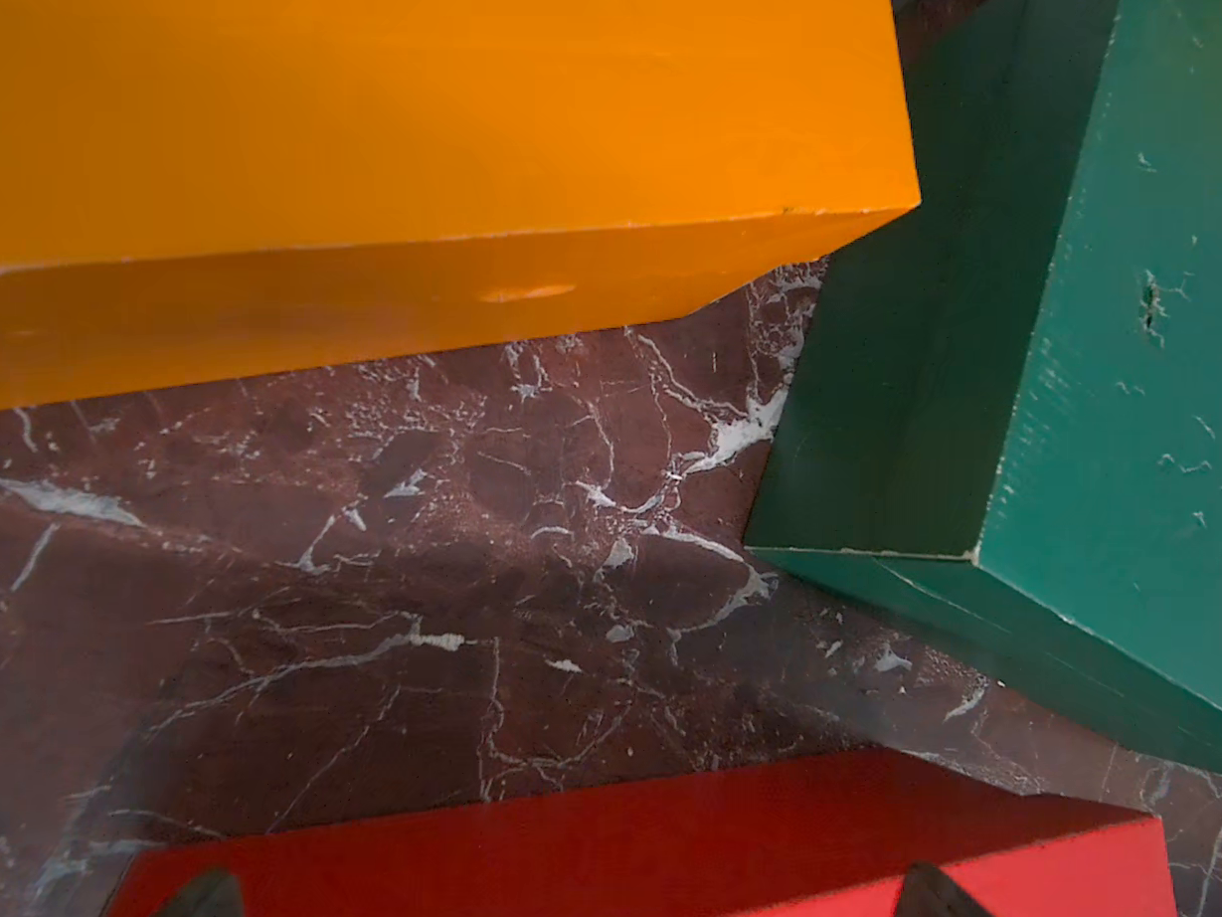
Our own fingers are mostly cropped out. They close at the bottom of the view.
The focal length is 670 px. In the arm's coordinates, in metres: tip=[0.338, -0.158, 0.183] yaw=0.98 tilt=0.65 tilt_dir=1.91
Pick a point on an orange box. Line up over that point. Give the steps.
Orange box: at (6, 162)
Where the gripper would land: (379, 676)
Offset right in the picture ≈ -0.080 m
Offset up in the picture ≈ 0.107 m
Picture right, in the arm's axes = (cos(yaw), sin(yaw)) = (cos(0.98), sin(0.98)) = (0.557, 0.830)
Picture up, in the arm's axes = (-sin(yaw), cos(yaw)) = (-0.830, 0.557)
Move = offset right · picture right + offset up · picture up = -0.080 · (0.557, 0.830) + 0.107 · (-0.830, 0.557) = (-0.133, -0.007) m
Goal = tip + move = (0.338, -0.158) + (-0.133, -0.007) = (0.205, -0.165) m
Length of the move = √((-0.133)² + (-0.007)²) = 0.133 m
Lined up already (within 0.02 m)? 0.133 ≥ 0.02, so no
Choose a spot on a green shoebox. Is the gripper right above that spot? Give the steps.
Green shoebox: at (1134, 440)
Where the gripper would land: (379, 676)
Offset right in the picture ≈ 0.232 m
Offset up in the picture ≈ 0.078 m
Picture right, in the arm's axes = (cos(yaw), sin(yaw)) = (cos(0.98), sin(0.98)) = (0.557, 0.830)
Picture up, in the arm's axes = (-sin(yaw), cos(yaw)) = (-0.830, 0.557)
Move = offset right · picture right + offset up · picture up = 0.232 · (0.557, 0.830) + 0.078 · (-0.830, 0.557) = (0.064, 0.236) m
Goal = tip + move = (0.338, -0.158) + (0.064, 0.236) = (0.402, 0.078) m
Length of the move = √(0.064² + 0.236²) = 0.245 m
Lined up (within 0.02 m)? 0.245 ≥ 0.02, so no
